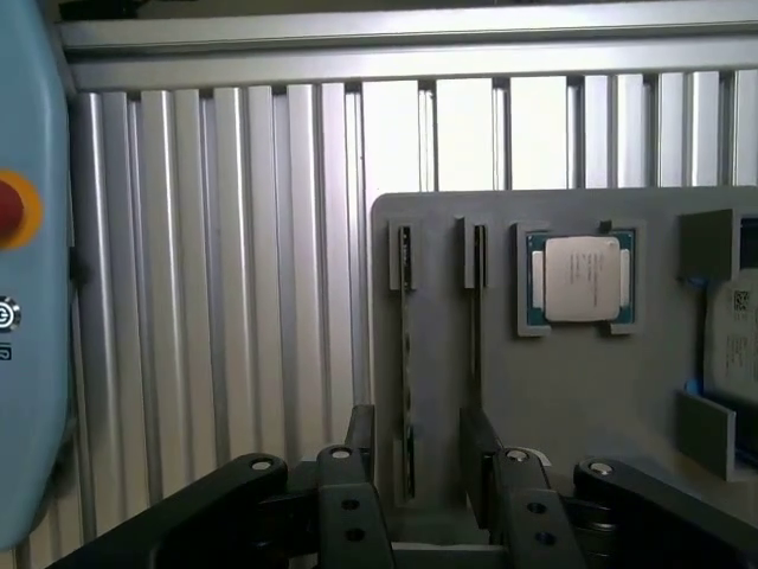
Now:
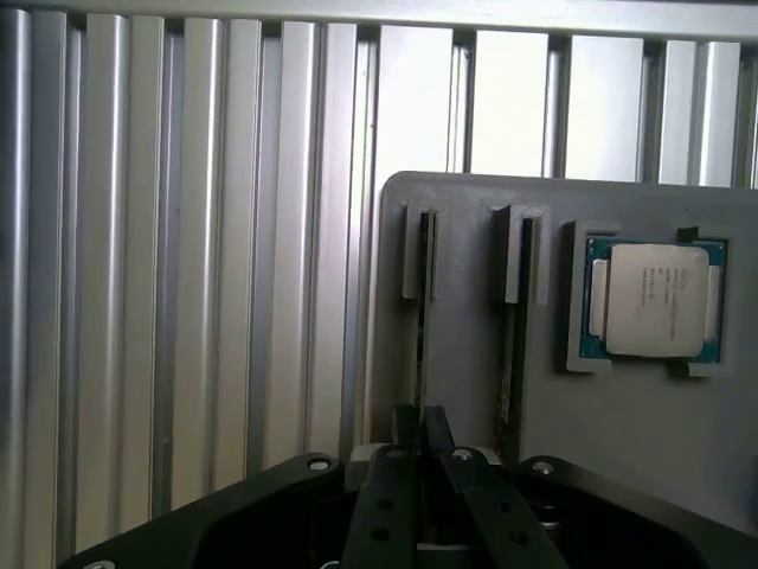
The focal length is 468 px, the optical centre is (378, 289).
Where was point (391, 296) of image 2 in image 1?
[382, 290]
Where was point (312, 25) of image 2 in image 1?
[309, 86]
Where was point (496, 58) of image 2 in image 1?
[453, 99]
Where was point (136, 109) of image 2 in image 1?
[182, 160]
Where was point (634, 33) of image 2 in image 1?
[558, 72]
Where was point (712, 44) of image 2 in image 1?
[620, 76]
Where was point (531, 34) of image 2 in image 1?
[478, 79]
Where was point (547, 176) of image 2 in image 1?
[498, 187]
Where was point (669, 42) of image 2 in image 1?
[587, 76]
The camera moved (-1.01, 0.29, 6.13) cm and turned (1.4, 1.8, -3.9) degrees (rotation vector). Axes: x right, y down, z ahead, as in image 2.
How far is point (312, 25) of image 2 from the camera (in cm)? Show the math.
In image 1: (309, 86)
Lens distortion: small
Without the rotation = (309, 86) rotated by (-1.4, -1.8, 3.9) degrees = (308, 94)
Disparity in y = 94 - 25 = 69 px
Pixels from centre = 94 - 289 = -195 px
Depth = (focal length × move down - pixels from centre × move ahead) / disparity = (468 × 0.29 - (-195) × 6.13) / 69 = (135.72 - (-1195.35)) / 69 = 1331.07 / 69 = 19.3 cm
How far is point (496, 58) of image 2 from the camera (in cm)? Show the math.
In image 1: (453, 99)
Lens distortion: small
Without the rotation = (453, 99) rotated by (-1.4, -1.8, 3.9) degrees = (450, 118)
Disparity in y = 118 - 58 = 60 px
Pixels from centre = 118 - 289 = -171 px
Depth = (focal length × move down - pixels from centre × move ahead) / disparity = (468 × 0.29 - (-171) × 6.13) / 60 = (135.72 - (-1048.23)) / 60 = 1183.95 / 60 = 19.7 cm
